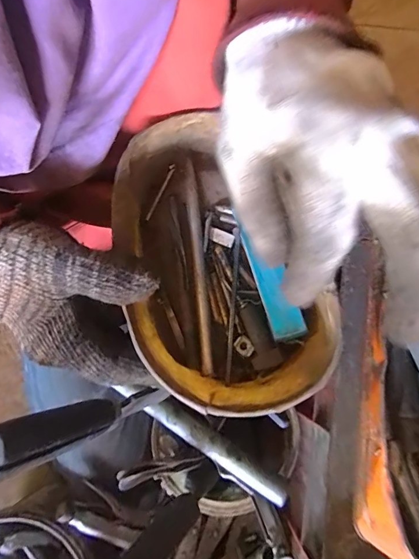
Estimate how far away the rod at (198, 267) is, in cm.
28.7
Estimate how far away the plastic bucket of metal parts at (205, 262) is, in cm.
26.7
